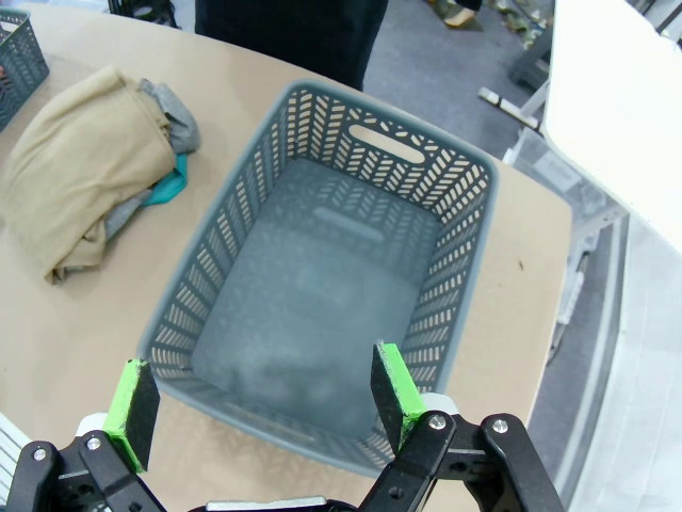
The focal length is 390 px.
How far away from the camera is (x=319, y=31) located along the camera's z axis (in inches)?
20.33

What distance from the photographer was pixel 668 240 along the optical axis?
1.800ft

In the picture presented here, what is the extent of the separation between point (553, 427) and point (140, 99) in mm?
1608

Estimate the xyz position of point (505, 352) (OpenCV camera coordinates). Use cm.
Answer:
(19.1, 10.2, 41.5)

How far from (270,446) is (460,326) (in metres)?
0.221

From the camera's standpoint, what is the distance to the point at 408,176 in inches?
16.14

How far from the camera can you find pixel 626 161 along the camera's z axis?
1.883 ft

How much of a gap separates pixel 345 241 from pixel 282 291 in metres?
0.088

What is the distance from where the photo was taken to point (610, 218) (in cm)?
70.1

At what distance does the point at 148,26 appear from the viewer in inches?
19.14

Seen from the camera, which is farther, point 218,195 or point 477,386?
point 477,386

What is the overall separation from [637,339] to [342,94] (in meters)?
1.573

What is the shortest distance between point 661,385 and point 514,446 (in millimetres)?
1504

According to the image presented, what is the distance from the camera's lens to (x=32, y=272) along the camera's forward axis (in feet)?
1.167

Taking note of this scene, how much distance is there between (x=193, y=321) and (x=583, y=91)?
0.784 meters

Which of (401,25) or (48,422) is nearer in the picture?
(48,422)

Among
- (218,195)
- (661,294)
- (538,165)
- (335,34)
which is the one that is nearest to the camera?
(218,195)

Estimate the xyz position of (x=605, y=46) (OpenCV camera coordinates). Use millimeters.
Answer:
(682, -562, 714)

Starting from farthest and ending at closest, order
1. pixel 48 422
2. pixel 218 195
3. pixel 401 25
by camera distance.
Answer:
1. pixel 401 25
2. pixel 48 422
3. pixel 218 195

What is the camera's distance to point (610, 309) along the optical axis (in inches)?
56.11

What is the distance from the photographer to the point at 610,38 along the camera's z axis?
0.740 meters

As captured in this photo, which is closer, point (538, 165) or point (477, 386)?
point (477, 386)

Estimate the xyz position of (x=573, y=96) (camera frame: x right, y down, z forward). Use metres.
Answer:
(0.444, -0.320, 0.597)
